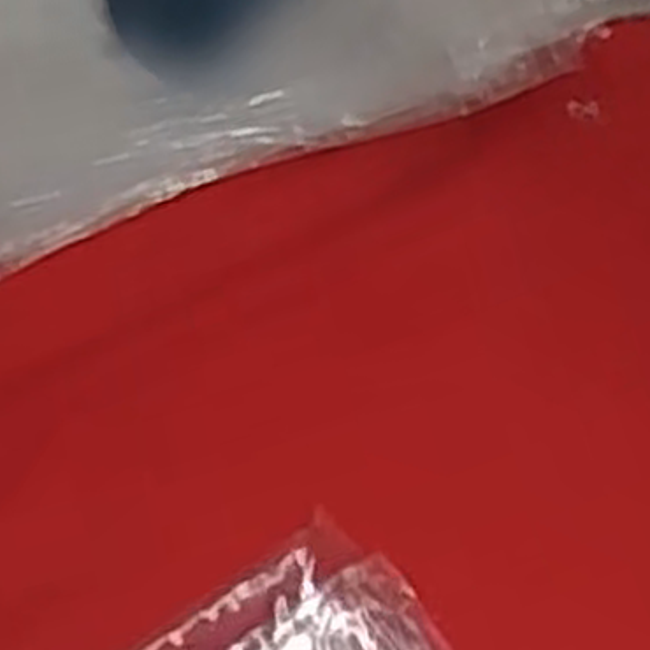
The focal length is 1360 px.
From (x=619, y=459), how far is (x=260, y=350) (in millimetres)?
170

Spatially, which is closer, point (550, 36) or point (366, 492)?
point (366, 492)

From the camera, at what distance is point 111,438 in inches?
23.19

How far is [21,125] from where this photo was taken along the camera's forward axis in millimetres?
676

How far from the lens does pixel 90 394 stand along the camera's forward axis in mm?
598

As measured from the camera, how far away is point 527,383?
0.633m

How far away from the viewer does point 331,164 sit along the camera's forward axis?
676mm

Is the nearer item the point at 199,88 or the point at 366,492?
the point at 366,492

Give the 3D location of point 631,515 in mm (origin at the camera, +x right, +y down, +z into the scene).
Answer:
(136, 83, 626)

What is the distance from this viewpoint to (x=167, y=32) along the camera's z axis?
701 mm

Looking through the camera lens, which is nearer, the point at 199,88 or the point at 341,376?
the point at 341,376

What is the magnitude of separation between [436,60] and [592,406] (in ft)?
0.620

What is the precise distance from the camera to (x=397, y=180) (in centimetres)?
67.1

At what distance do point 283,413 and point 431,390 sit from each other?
0.227 ft

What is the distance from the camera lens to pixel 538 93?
0.685 metres

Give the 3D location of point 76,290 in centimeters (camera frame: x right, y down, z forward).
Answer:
(-11.5, -1.6, 62.7)

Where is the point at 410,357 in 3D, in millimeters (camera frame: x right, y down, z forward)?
(39, 14, 626)

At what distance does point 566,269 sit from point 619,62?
5.60 inches

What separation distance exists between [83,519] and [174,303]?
0.105 meters

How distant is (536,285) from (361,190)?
96 mm

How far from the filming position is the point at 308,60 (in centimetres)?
68.8
